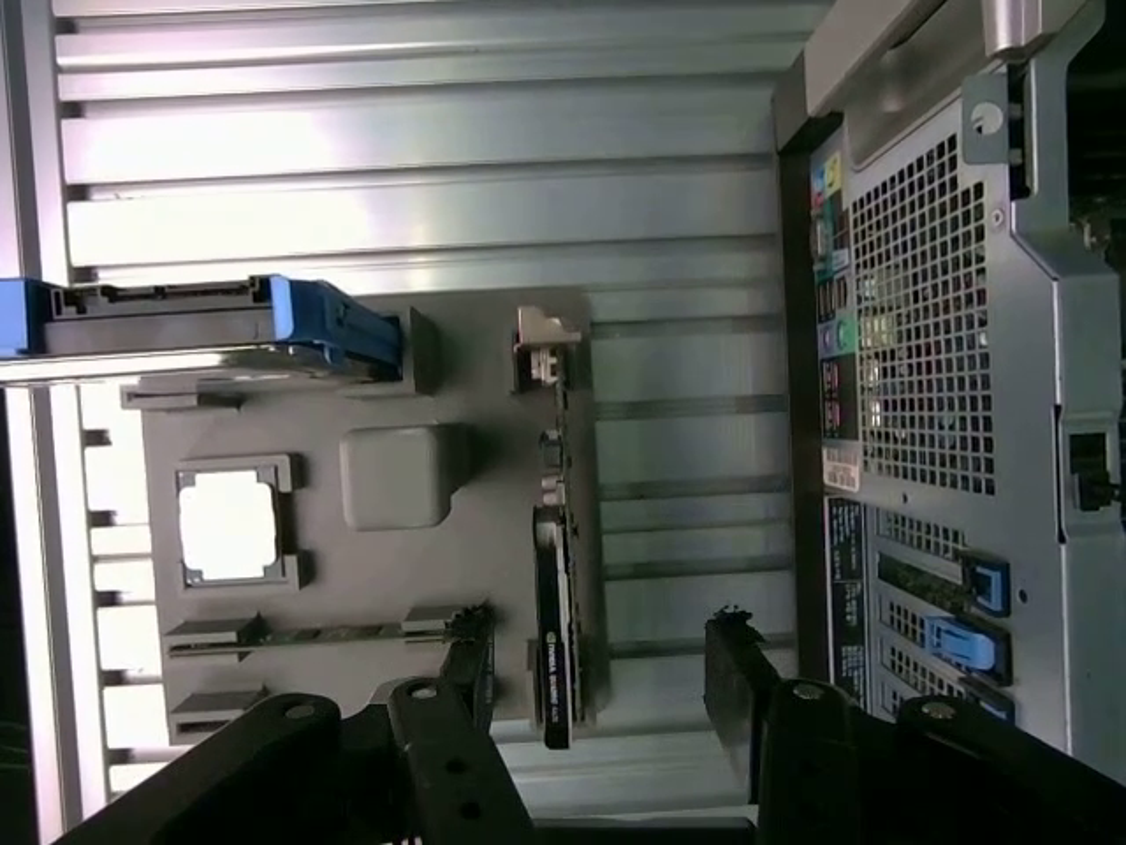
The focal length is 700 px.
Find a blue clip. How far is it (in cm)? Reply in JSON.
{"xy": [314, 315], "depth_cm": 18.4}
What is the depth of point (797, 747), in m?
0.09
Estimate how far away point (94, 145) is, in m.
0.34
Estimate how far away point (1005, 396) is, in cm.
19.3
